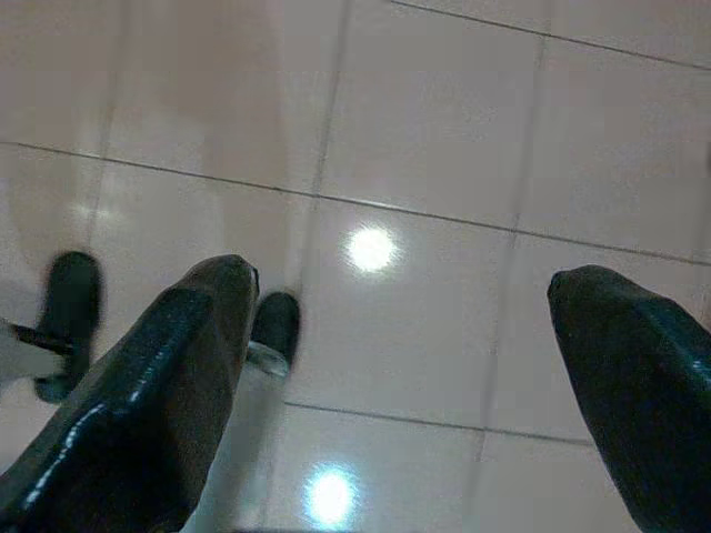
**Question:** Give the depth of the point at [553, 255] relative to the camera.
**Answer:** 0.672 meters

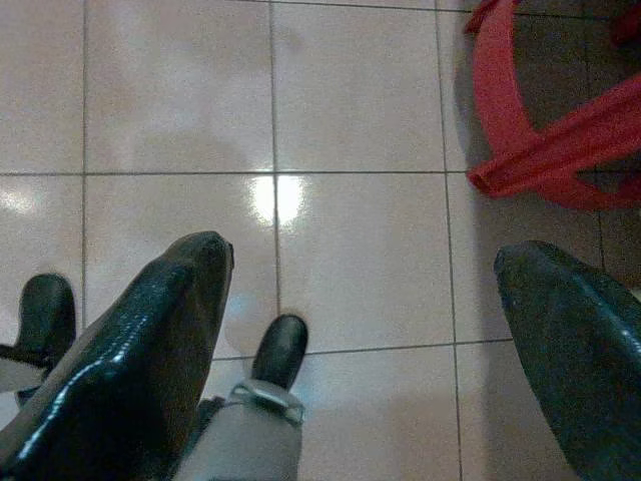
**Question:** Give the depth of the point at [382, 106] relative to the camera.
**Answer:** 0.694 meters

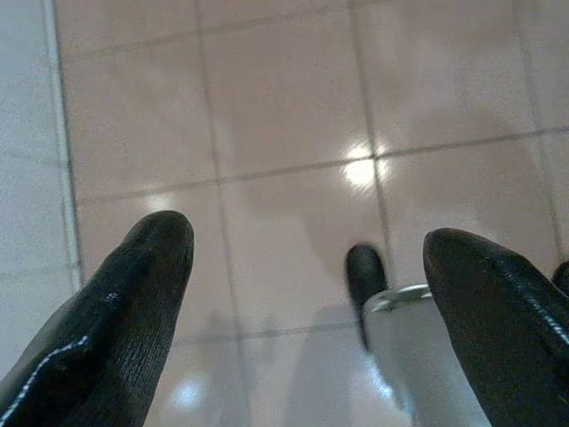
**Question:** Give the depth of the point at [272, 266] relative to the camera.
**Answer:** 0.665 meters

